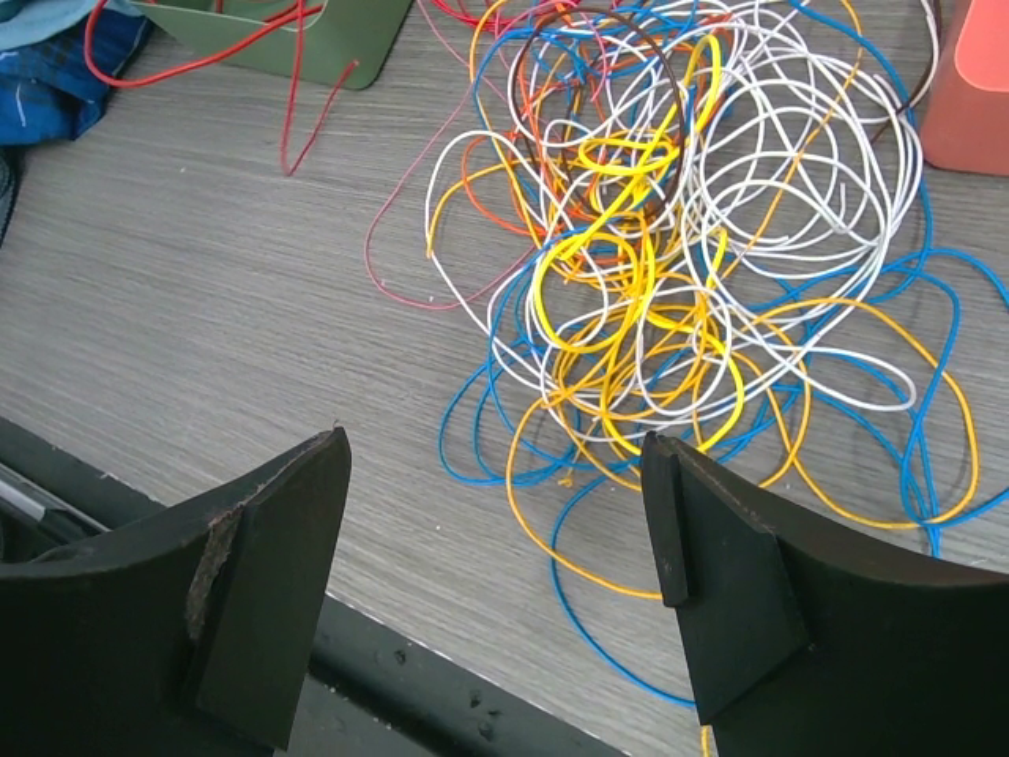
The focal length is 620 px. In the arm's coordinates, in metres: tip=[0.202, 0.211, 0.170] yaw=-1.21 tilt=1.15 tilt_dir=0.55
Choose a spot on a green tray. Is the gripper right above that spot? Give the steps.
Green tray: at (352, 30)
Where the gripper would land: (627, 490)
Offset right in the picture: about -0.139 m
Offset up in the picture: about 0.262 m
Picture right, in the arm's axes = (cos(yaw), sin(yaw)) = (cos(-1.21), sin(-1.21)) = (0.353, -0.936)
Picture up, in the arm's axes = (-sin(yaw), cos(yaw)) = (0.936, 0.353)
Move = offset right * picture right + offset up * picture up = -0.139 * (0.353, -0.936) + 0.262 * (0.936, 0.353) = (0.196, 0.223) m
New position = tip + move = (0.202, 0.211) + (0.196, 0.223) = (0.398, 0.434) m
Distance to move = sqrt(0.196^2 + 0.223^2) = 0.297 m
Lined up (within 0.02 m)? 0.297 >= 0.02, so no
